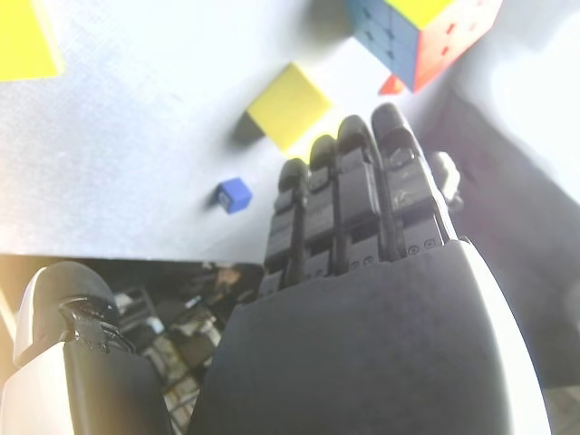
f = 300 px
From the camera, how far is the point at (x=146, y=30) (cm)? Somewhere near 19.0cm.
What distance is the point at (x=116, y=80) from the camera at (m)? It's roughly 0.202m from the lens.
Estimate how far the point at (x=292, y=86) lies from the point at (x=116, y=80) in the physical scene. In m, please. Around 0.162m.
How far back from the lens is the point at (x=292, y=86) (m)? Its depth is about 0.308m.
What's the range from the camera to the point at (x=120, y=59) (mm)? Around 193mm.
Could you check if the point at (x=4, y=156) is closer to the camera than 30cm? yes
